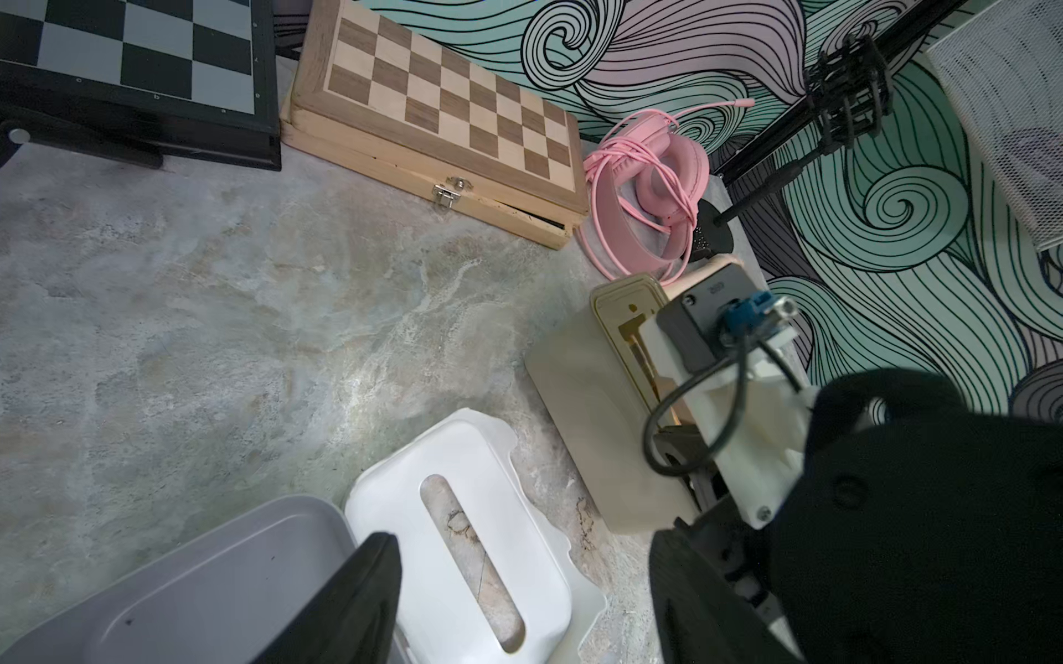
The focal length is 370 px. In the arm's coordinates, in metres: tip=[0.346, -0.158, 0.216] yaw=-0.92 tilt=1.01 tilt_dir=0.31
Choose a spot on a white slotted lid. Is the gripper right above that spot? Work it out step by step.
White slotted lid: pixel (403, 517)
Going straight down, the gripper lands at: (388, 540)
Error right in the picture: about 0.008 m
Error up in the picture: about 0.014 m
Picture right, in the arm's axes = (cos(yaw), sin(yaw)) = (cos(-0.92), sin(-0.92)) = (0.606, -0.796)
Picture up, in the arm's axes = (-sin(yaw), cos(yaw)) = (0.796, 0.606)
Move = error right * picture right + error up * picture up = 0.008 * (0.606, -0.796) + 0.014 * (0.796, 0.606) = (0.016, 0.002) m
Goal = tip + move = (0.346, -0.158) + (0.016, 0.002) = (0.362, -0.156) m
Length of the move = sqrt(0.016^2 + 0.002^2) = 0.016 m
Lined up (within 0.02 m)? 0.016 < 0.02, so yes
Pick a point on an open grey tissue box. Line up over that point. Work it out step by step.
Open grey tissue box: pixel (201, 576)
Going straight down, the gripper lands at: (388, 540)
Error right in the picture: about -0.100 m
Error up in the picture: about -0.016 m
Picture right, in the arm's axes = (cos(yaw), sin(yaw)) = (cos(-0.92), sin(-0.92)) = (0.606, -0.796)
Picture up, in the arm's axes = (-sin(yaw), cos(yaw)) = (0.796, 0.606)
Move = error right * picture right + error up * picture up = -0.100 * (0.606, -0.796) + (-0.016) * (0.796, 0.606) = (-0.073, 0.070) m
Goal = tip + move = (0.346, -0.158) + (-0.073, 0.070) = (0.273, -0.088) m
Length of the move = sqrt((-0.073)^2 + 0.070^2) = 0.101 m
Lined up already (within 0.02 m)? 0.101 >= 0.02, so no
